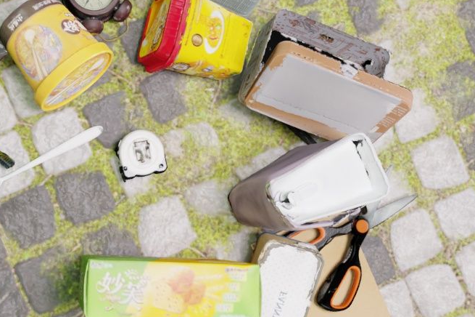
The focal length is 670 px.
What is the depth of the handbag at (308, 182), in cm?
85.7
